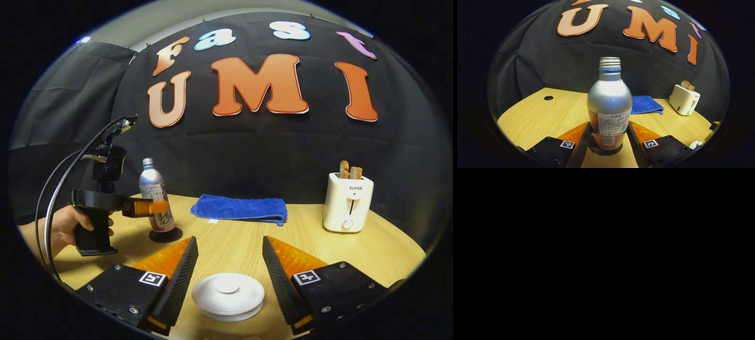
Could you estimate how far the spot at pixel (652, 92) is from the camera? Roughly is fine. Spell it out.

twenty inches

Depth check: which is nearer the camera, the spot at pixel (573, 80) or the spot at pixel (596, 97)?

the spot at pixel (596, 97)

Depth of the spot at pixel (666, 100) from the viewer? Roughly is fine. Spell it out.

twenty-one inches

